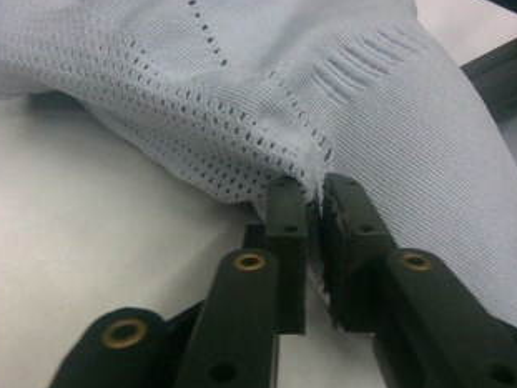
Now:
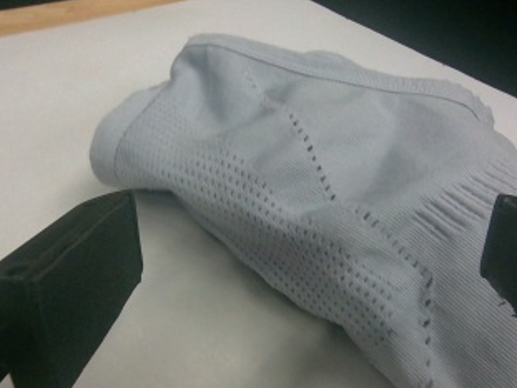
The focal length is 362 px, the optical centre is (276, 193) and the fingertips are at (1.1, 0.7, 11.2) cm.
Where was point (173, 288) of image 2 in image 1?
[82, 210]
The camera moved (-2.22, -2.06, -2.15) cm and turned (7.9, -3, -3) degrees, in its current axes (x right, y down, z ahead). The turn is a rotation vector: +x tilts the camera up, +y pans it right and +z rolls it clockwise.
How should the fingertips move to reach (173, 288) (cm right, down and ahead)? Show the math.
Match in image 1: (82, 210)
Lens distortion: small
Corrected for the turn = (82, 210) rotated by (-7.9, 3, 3) degrees = (101, 250)
Shift in x = 101 − 173 = -72 px
Pixels from centre = 101 − 276 = -175 px
Depth = (focal length × move right − pixels from centre × move ahead) / shift = (362 × (-2.22) − (-175) × (-2.15)) / (-72) = (-803.64 − 376.25) / (-72) = -1179.89 / (-72) = 16.4 cm
Right of the camera = (x − centre x) × depth / focal length = (173 − 276) × 16.4 / 362 = -4.7 cm
Down from the camera = (y − centre y) × depth / focal length = (288 − 193) × 16.4 / 362 = 4.3 cm
From the fingertips = (right, down, depth) − fingertips = (-4.7, 4.3, 16.4) − (1.1, 0.7, 11.2) = (-5.8, 3.6, 5.2) cm
Between the fingers? no
